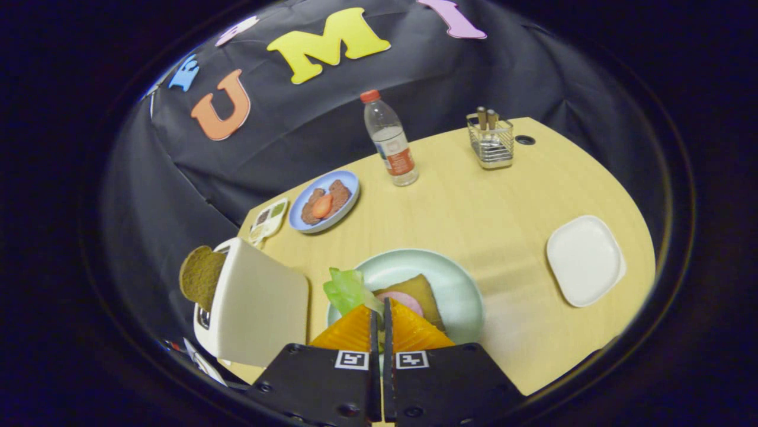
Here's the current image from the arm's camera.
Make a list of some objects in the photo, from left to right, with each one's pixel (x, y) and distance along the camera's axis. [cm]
1. brown meat patty: [341, 194]; 45.4 cm
2. blue bowl: [349, 178]; 49.2 cm
3. clear plastic bottle: [384, 127]; 30.7 cm
4. pink ham slice: [404, 299]; 21.1 cm
5. brown bread slice: [418, 287]; 21.9 cm
6. light green plate: [458, 299]; 20.1 cm
7. metal wire basket: [493, 149]; 32.6 cm

